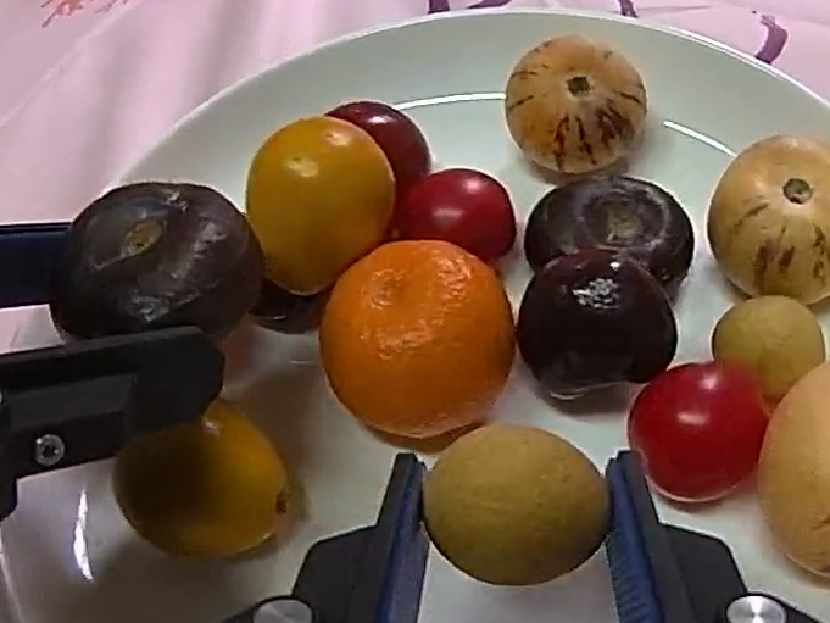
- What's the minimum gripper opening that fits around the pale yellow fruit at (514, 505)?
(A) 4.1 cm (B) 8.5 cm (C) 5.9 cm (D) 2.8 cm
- D
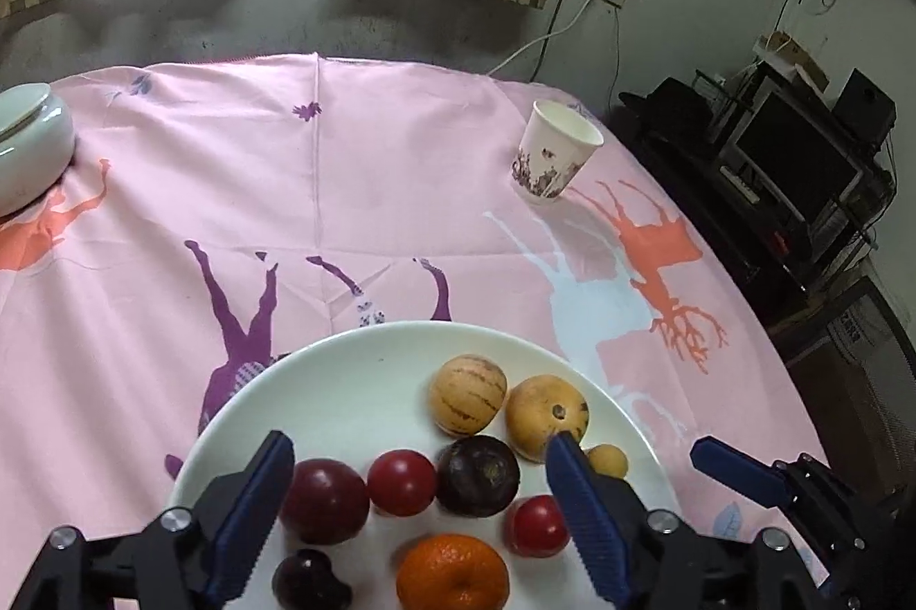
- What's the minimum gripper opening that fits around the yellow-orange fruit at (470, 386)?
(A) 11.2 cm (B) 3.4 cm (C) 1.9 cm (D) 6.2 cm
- B
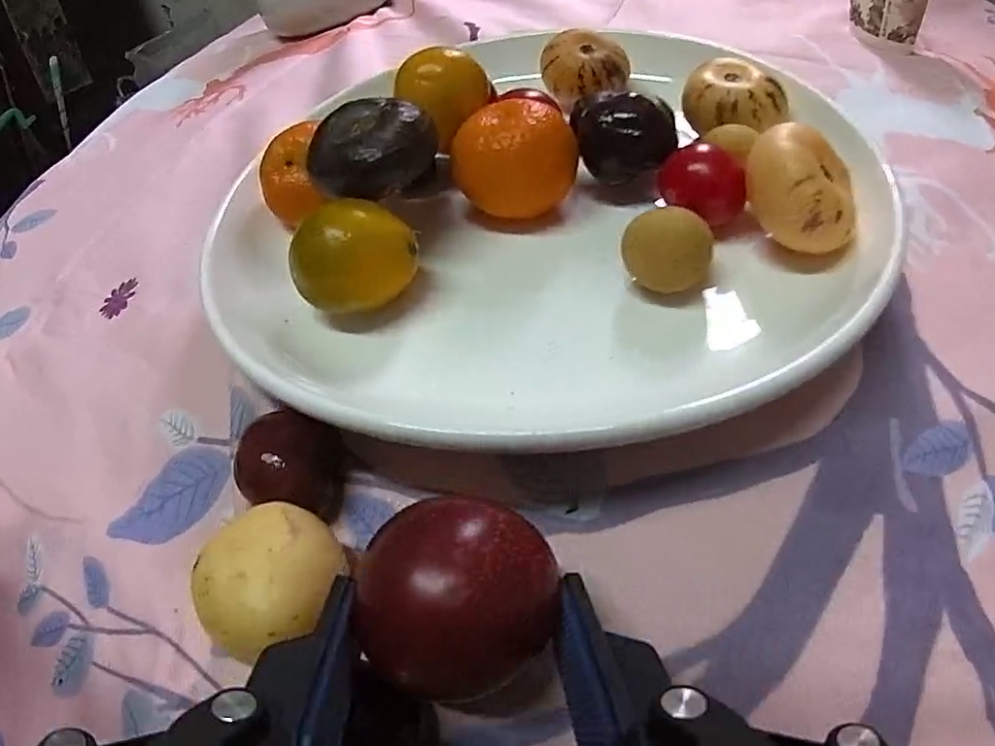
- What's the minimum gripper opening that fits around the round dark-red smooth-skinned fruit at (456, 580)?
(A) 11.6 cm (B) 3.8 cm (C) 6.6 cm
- B
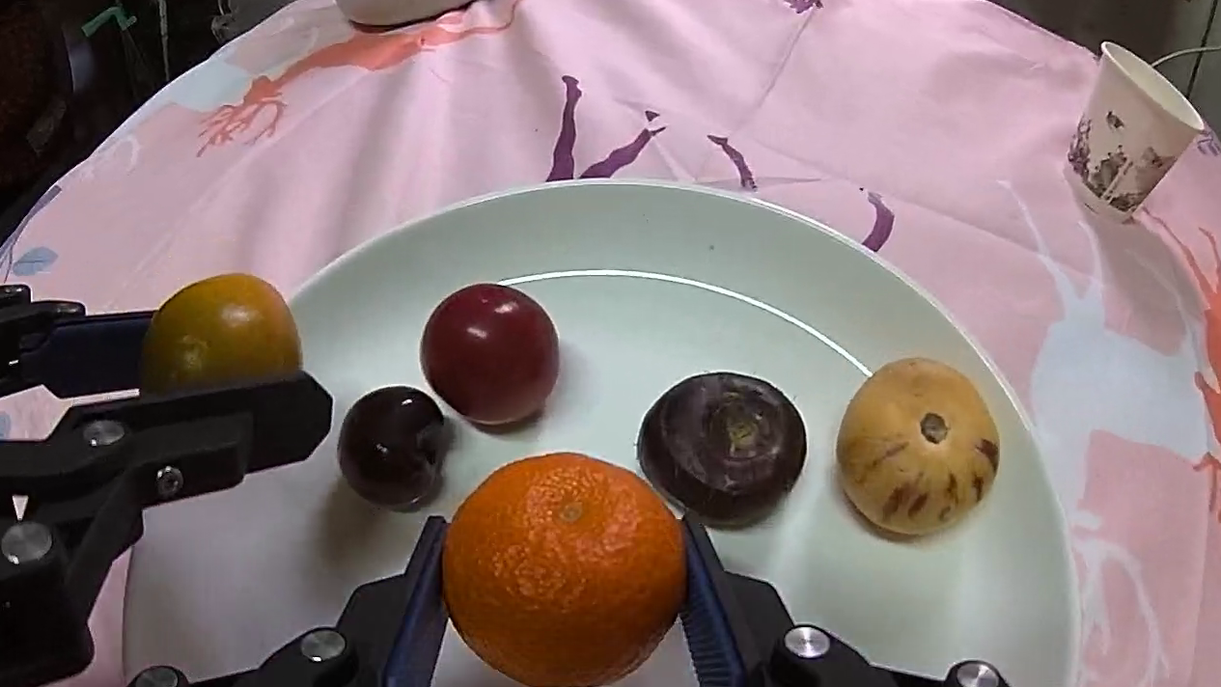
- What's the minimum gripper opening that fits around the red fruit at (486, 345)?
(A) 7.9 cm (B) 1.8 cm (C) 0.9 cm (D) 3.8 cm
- D
